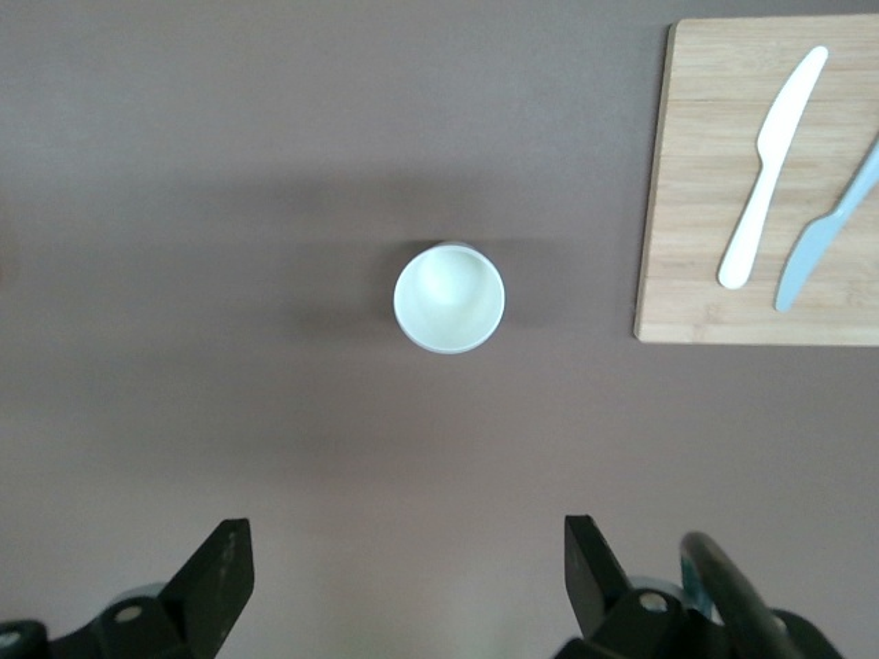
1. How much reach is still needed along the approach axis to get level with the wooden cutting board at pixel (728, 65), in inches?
9.1
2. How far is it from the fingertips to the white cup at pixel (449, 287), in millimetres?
247
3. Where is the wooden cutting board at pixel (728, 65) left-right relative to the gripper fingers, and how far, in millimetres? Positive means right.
215
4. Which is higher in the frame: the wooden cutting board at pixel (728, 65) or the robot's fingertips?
the wooden cutting board at pixel (728, 65)
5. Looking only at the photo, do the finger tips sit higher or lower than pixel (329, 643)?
higher
